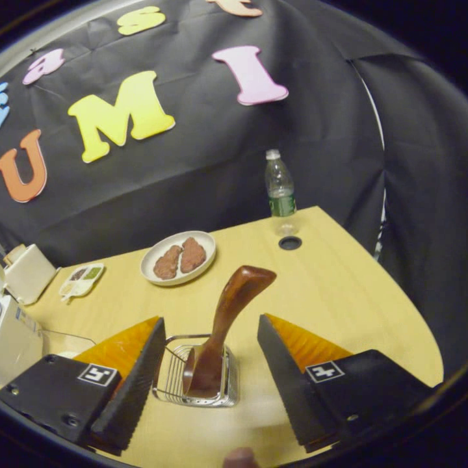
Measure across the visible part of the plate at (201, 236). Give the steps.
Physical size ≈ 20.0 cm
Edges: (142, 274), (215, 243)
Apparent size = sqrt((215 - 142)^2 + (274 - 243)^2) = 79 px
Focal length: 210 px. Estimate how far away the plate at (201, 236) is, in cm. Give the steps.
Depth = focal length * physical size / apparent size = 210 * 20.0 / 79 = 53.2 cm
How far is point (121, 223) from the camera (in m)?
0.697
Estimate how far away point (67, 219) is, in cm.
68.3
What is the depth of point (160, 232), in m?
0.713
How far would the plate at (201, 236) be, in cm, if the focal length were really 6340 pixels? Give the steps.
Depth = focal length * physical size / apparent size = 6340 * 20.0 / 79 = 1605.1 cm
